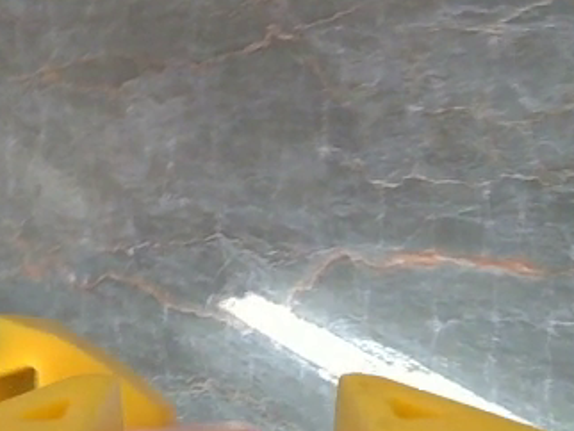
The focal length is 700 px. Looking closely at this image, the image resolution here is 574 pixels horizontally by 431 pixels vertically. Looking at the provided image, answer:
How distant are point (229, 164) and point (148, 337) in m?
0.093

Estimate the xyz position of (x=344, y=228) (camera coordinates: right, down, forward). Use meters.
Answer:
(0.022, 0.005, 0.282)

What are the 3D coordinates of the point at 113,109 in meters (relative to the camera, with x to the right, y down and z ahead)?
(-0.082, -0.050, 0.321)

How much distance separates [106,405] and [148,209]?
0.795 feet

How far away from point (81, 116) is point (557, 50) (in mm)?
211

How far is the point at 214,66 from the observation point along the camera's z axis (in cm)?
29.6

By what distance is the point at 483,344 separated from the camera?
266 millimetres

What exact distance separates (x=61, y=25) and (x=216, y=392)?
0.620 ft

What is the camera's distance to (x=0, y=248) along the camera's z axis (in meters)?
0.362

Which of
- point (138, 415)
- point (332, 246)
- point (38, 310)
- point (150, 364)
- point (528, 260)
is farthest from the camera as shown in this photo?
point (38, 310)

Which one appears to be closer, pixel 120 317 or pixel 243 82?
pixel 243 82

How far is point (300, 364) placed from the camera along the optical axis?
0.979 feet

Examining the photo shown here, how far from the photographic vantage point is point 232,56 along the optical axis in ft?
0.959

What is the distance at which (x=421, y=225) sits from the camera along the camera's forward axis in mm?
270

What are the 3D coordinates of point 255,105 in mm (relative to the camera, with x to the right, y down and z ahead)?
(-13, -46, 290)

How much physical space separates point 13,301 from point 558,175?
0.271 meters

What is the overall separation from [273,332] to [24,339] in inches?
7.54

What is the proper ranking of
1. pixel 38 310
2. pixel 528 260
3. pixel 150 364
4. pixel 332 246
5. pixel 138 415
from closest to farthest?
pixel 138 415
pixel 528 260
pixel 332 246
pixel 150 364
pixel 38 310

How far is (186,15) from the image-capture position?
0.299 metres

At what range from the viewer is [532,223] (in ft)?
0.832

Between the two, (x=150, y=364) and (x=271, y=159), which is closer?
(x=271, y=159)

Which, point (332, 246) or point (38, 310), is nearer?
point (332, 246)

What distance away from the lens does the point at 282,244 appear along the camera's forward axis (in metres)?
0.294
